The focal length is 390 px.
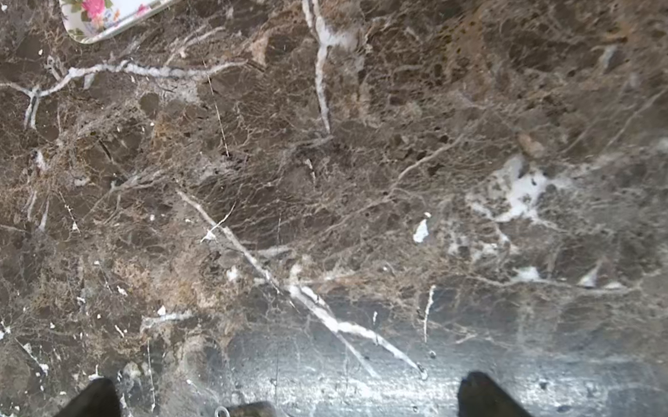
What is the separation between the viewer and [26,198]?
0.281 metres

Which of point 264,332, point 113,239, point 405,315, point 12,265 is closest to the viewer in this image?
point 405,315

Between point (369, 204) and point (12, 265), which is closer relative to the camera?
point (369, 204)

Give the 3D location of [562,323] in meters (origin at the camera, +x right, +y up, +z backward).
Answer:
(0.099, -0.046, -0.189)

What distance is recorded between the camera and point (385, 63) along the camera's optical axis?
0.197 m

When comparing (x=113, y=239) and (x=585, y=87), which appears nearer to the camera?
(x=585, y=87)

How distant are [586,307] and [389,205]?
0.092 metres

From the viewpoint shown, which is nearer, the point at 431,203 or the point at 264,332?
the point at 431,203

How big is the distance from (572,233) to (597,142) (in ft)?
0.123

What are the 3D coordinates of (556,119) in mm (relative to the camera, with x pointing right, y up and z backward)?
(95, 37, -181)

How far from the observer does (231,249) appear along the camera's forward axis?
23.3cm

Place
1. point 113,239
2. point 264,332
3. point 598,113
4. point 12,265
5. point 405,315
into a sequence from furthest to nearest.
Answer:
point 12,265, point 113,239, point 264,332, point 405,315, point 598,113

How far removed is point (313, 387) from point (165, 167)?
6.02 inches

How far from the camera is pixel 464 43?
0.187m

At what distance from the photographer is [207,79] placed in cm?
22.6

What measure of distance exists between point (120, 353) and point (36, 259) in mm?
102

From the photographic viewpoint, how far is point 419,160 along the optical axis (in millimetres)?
198

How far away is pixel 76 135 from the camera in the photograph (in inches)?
10.27

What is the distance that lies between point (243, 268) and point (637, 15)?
8.54 inches

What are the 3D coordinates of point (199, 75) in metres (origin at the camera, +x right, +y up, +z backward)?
(-0.084, 0.077, -0.228)

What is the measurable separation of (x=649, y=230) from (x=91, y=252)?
317 millimetres

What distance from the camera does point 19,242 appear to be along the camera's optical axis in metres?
0.288

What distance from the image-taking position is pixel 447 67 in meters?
0.190
